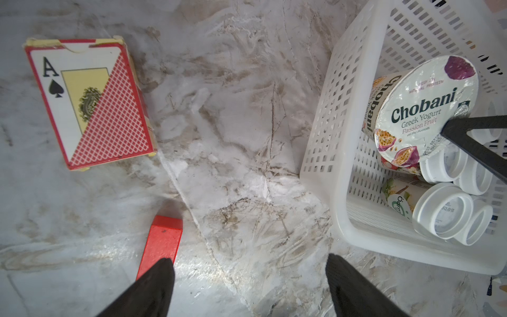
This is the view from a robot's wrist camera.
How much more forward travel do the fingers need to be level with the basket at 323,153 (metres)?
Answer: 0.099 m.
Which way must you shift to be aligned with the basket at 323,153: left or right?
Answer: Right.
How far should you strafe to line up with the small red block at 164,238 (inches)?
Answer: 3.1 in to the left.
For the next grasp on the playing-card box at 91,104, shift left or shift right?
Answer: Left.
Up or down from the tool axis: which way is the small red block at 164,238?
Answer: Down.
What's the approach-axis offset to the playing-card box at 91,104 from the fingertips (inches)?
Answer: 3.5 in.
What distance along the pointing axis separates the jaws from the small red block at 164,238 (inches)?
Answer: 2.1 in.
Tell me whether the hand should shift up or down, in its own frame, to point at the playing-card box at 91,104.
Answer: Up.
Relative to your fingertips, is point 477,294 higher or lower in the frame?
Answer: Lower.
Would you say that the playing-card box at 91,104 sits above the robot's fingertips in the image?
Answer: Yes.
